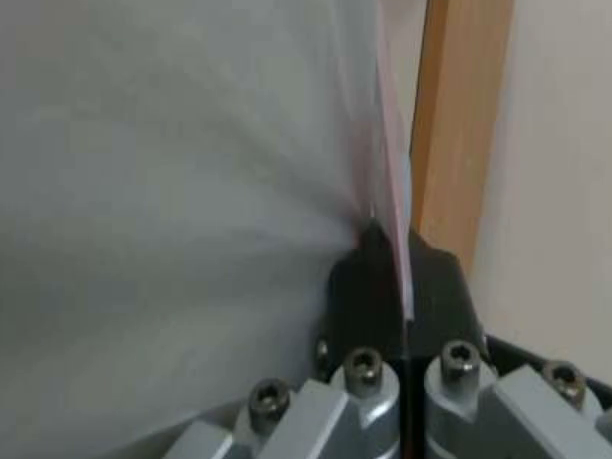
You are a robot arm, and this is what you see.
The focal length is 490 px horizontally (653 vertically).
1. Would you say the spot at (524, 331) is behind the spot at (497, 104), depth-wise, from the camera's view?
Yes.
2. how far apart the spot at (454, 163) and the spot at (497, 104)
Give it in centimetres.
22.8cm.
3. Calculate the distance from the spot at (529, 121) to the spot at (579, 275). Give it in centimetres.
17.7cm.
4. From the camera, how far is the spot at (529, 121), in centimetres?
61.4cm.
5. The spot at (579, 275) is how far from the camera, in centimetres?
64.0cm.
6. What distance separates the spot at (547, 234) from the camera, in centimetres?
64.6cm.
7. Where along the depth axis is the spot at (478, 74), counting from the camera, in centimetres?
41.9cm.
